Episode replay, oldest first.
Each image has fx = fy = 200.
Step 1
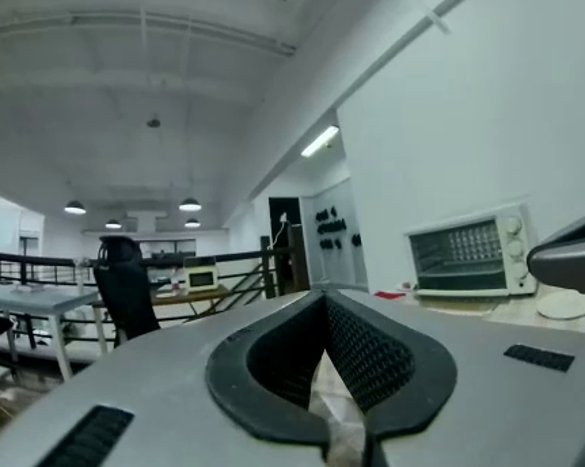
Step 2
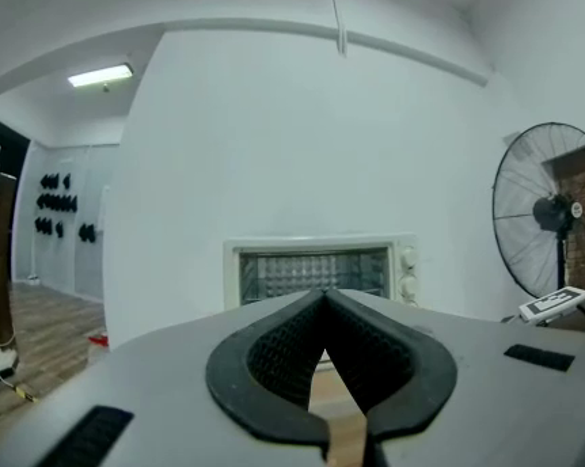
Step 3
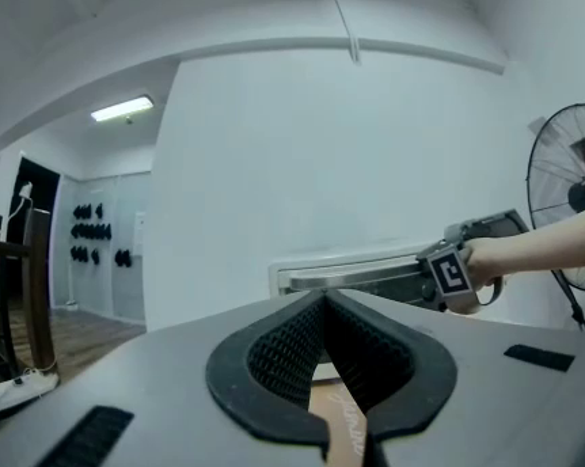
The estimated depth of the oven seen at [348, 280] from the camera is 37 centimetres.
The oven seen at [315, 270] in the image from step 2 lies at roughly 66 centimetres from the camera.
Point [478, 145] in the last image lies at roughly 76 centimetres from the camera.
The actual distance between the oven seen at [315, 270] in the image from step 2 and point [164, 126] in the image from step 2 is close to 84 centimetres.
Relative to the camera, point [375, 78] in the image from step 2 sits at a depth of 82 centimetres.
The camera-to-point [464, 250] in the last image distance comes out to 21 centimetres.
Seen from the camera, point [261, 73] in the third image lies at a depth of 84 centimetres.
